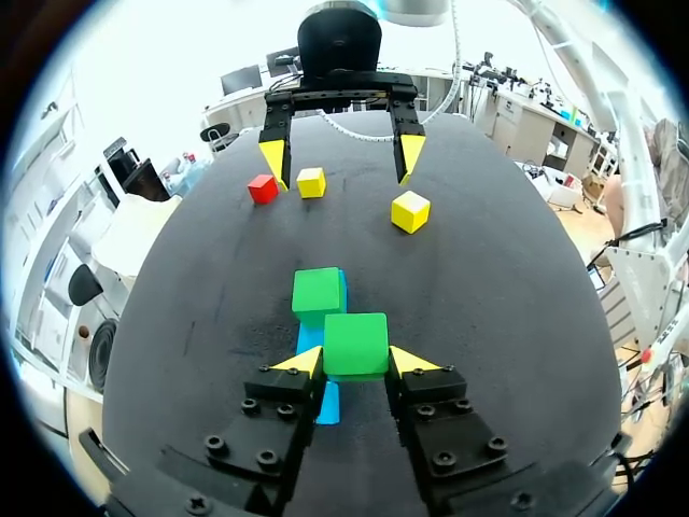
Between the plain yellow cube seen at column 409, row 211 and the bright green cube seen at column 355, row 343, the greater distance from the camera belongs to the plain yellow cube.
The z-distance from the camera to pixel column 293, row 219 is 277 mm.
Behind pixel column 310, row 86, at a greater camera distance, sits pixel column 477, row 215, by 105 mm.
